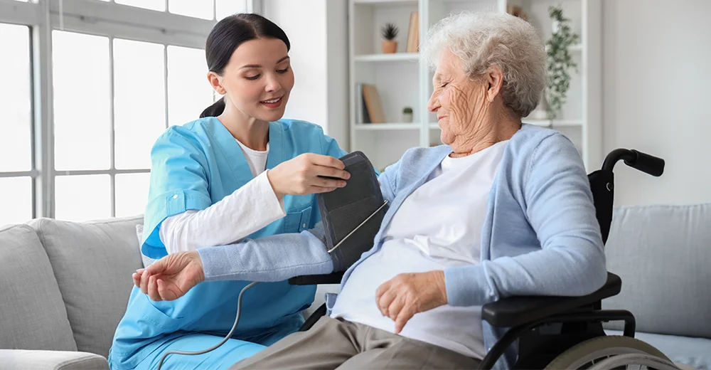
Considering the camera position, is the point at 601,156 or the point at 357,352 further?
the point at 601,156

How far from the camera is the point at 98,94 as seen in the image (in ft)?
9.80

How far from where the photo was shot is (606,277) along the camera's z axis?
134 centimetres

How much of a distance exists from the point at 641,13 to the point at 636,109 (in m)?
0.50

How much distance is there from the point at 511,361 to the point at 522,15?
9.59ft

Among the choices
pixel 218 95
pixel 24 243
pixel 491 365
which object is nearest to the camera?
pixel 491 365

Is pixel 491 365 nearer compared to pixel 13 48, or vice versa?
pixel 491 365

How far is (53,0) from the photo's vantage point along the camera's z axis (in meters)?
2.78

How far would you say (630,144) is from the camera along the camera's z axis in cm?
401

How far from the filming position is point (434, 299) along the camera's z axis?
1.26 meters

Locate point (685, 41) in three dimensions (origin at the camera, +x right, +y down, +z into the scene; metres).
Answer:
(1.70, -0.74, 3.86)

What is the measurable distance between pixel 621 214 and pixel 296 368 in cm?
157

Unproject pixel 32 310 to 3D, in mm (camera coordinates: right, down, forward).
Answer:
(-848, 329, 1965)

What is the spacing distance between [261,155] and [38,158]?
1.25 metres

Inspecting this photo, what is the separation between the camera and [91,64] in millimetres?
2945

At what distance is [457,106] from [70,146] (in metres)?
1.78

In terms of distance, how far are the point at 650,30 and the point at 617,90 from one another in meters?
0.35

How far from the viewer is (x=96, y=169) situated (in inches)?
119

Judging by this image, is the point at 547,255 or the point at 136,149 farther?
the point at 136,149

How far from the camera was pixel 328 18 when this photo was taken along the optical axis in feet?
13.1

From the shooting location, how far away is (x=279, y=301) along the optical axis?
1873 millimetres

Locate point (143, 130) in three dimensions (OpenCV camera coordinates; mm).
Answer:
(-929, -239, 3289)

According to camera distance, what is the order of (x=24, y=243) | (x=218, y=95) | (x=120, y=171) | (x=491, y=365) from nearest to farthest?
(x=491, y=365) → (x=24, y=243) → (x=120, y=171) → (x=218, y=95)
